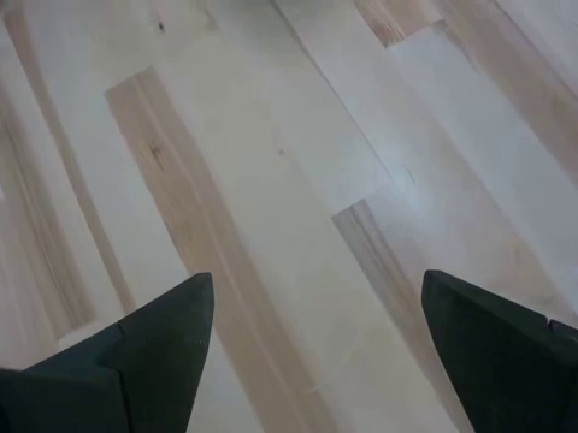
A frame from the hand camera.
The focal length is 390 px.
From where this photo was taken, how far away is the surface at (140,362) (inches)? roughly 2.5 inches
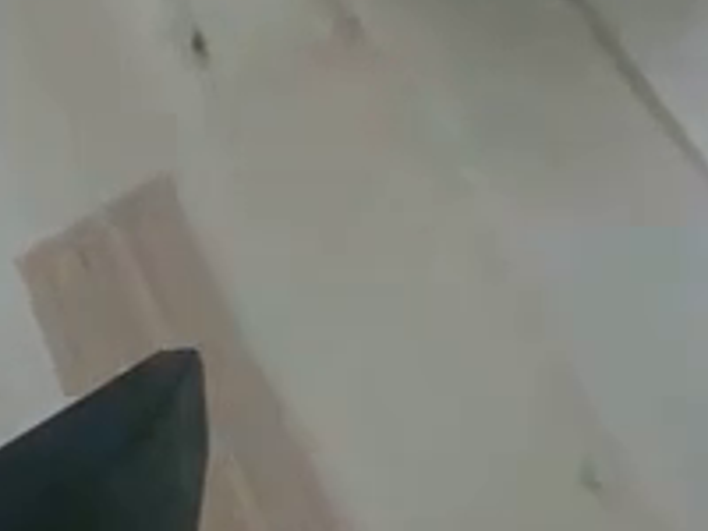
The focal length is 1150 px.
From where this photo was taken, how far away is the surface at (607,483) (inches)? roughly 8.0 inches
